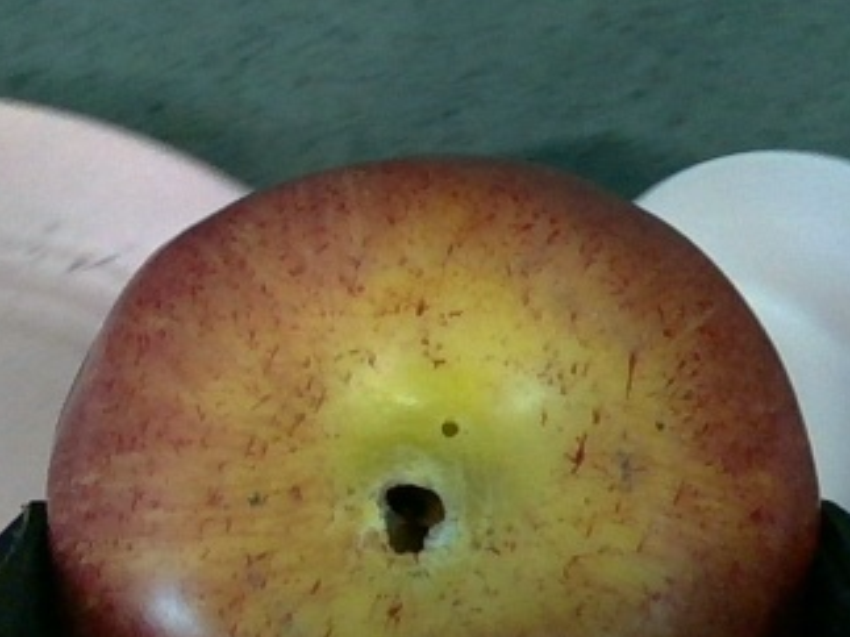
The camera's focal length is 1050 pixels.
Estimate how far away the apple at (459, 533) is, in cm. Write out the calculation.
True size ≈ 6.7 cm
Endpoints: (58, 585), (813, 488)
Size in pixels = √((813 - 58)² + (585 - 488)²) = 761 px
Depth = focal length · true size / size in pixels = 1050 · 6.7 / 761 = 9.2 cm
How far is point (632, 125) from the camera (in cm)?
27.8
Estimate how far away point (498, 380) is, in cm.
8.7
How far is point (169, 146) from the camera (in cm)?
24.9
